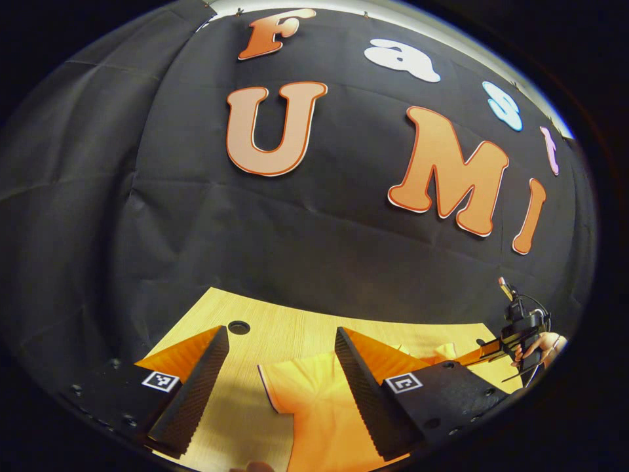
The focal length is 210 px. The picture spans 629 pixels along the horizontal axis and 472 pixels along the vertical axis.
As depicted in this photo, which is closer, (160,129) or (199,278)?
(160,129)

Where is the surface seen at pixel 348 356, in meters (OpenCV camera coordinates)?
(0.024, 0.085, 0.110)

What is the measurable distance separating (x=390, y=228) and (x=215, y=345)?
493mm

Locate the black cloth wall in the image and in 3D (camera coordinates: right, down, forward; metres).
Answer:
(257,230), at (-0.155, -0.018, 0.561)

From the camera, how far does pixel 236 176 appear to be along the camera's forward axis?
0.52 metres

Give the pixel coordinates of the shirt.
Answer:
(316, 406)

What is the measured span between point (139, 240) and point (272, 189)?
461mm

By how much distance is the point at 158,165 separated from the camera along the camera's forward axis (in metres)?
0.46

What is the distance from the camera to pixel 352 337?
0.13 m

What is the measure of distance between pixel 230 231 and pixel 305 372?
18.26 inches

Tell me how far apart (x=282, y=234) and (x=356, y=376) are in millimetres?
488

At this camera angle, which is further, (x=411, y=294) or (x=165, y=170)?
(x=411, y=294)

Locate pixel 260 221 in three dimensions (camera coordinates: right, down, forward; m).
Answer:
(-0.145, -0.046, 0.552)

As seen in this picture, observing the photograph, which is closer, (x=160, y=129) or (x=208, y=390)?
(x=208, y=390)

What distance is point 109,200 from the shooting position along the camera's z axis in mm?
364

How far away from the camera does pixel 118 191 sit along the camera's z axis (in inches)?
15.33

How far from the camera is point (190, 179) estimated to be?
502 millimetres

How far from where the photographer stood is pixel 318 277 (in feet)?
1.92

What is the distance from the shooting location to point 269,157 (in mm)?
496
